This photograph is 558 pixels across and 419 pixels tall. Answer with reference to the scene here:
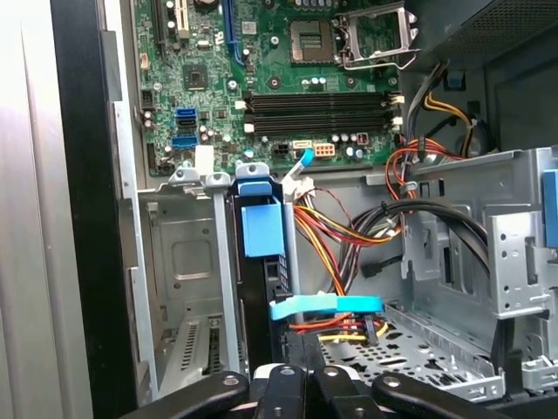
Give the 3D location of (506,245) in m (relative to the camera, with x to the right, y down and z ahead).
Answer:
(0.132, 0.018, 0.197)

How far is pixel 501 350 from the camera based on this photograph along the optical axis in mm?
215

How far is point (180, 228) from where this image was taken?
0.320 metres

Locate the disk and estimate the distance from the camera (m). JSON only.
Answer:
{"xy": [260, 229], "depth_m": 0.178}

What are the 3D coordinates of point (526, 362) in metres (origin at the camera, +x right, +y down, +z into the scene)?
(0.149, 0.090, 0.206)

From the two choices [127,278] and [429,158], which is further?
[429,158]

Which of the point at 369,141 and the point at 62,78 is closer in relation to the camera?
the point at 62,78

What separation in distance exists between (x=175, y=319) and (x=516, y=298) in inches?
10.54

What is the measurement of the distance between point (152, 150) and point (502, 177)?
0.270m

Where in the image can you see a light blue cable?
(327, 306)

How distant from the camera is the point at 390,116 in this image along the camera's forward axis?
32.3 centimetres

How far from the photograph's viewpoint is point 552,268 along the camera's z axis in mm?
203

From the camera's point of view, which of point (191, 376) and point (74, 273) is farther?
point (74, 273)

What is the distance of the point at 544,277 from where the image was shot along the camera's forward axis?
20.3 centimetres

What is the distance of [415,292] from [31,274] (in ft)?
1.194

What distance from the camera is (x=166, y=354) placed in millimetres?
273

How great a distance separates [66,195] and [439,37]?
0.353 meters

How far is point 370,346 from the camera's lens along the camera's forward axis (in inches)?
10.58

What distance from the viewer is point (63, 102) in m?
0.146
